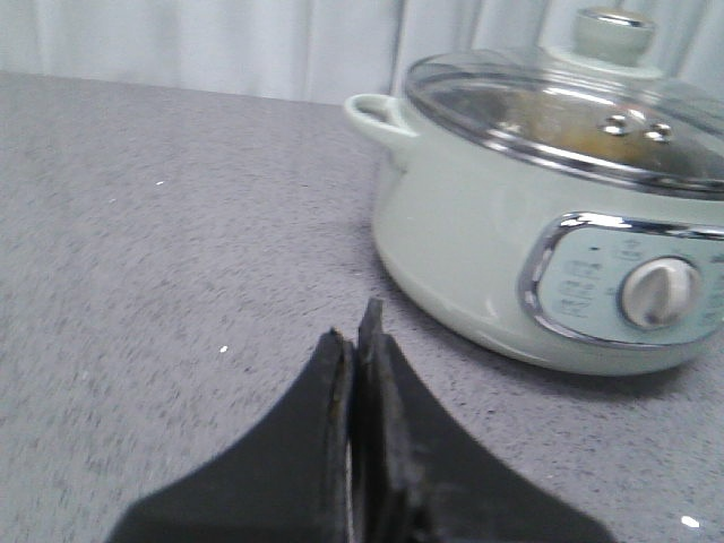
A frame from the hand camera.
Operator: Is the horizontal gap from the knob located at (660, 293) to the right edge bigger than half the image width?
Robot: no
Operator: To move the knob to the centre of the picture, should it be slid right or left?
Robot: left
